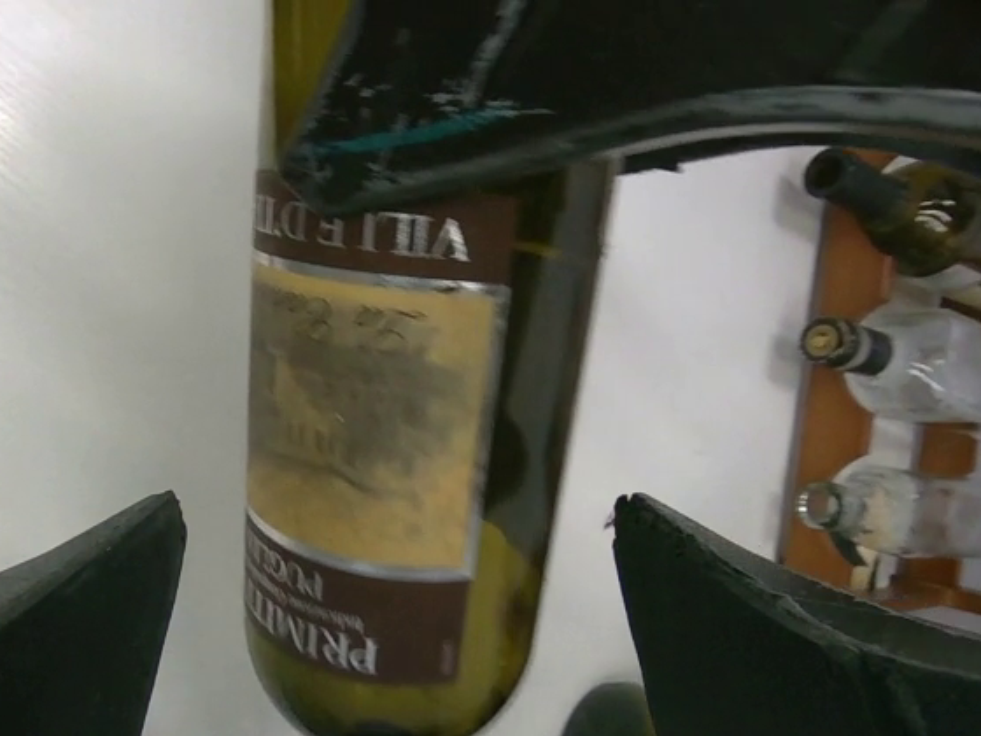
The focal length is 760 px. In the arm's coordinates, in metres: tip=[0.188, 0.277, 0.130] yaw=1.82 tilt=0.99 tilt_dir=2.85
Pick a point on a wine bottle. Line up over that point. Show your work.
Wine bottle: at (426, 298)
Going straight down, the gripper lands at: (396, 508)
Error right in the image ≈ -0.004 m
Error up in the image ≈ 0.039 m
Image right, in the arm's axes = (cos(yaw), sin(yaw)) = (cos(1.82), sin(1.82)) = (-0.247, 0.969)
Image up, in the arm's axes = (-sin(yaw), cos(yaw)) = (-0.969, -0.247)
Move = error right × image right + error up × image up = -0.004 × (-0.247, 0.969) + 0.039 × (-0.969, -0.247) = (-0.037, -0.014) m
Target = tip + move = (0.188, 0.277) + (-0.037, -0.014) = (0.151, 0.263) m
Distance to move = √((-0.037)² + (-0.014)²) = 0.040 m
Lined up already (within 0.02 m)? 0.040 ≥ 0.02, so no
